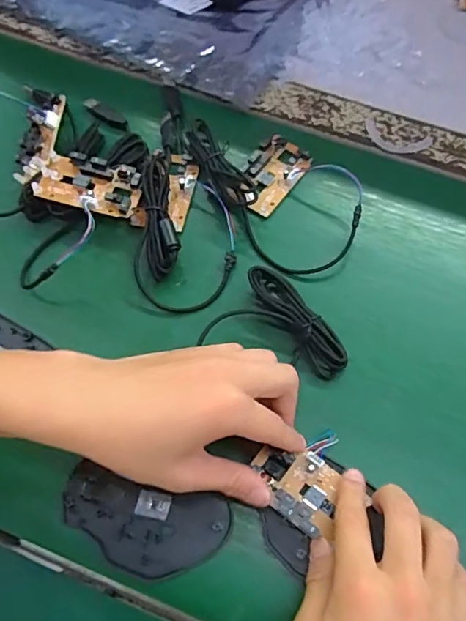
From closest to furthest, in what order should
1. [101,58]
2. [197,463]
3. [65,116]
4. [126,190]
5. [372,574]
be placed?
[372,574] < [197,463] < [126,190] < [65,116] < [101,58]

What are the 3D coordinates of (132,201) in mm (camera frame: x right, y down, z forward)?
(-79, -87, 417)

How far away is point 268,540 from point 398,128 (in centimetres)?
38.0

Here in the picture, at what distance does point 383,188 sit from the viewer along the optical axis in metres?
0.437

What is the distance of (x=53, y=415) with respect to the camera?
0.258 m

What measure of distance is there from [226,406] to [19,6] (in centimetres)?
51.1

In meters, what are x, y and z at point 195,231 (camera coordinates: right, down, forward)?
(-0.029, -0.064, 0.426)

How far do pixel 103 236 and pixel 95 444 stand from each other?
8.38 inches

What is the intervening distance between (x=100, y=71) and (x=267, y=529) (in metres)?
0.460

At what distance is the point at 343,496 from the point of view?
29.1 cm

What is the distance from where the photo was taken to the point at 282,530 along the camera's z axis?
12.07 inches

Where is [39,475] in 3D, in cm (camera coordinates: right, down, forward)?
(-13.5, 11.9, 34.9)

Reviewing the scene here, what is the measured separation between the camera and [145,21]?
1.759ft

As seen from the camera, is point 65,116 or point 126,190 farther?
point 65,116

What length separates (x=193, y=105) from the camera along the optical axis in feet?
1.615

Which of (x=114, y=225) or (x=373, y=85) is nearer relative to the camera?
(x=114, y=225)

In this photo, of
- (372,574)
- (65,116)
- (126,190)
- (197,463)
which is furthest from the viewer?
(65,116)

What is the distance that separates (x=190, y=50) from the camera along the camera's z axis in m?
0.509

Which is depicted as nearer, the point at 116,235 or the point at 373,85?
the point at 116,235

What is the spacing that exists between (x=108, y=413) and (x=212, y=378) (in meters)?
0.058

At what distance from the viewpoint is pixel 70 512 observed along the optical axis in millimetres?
321

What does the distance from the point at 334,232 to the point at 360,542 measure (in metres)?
0.247

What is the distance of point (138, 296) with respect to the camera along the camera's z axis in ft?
1.300
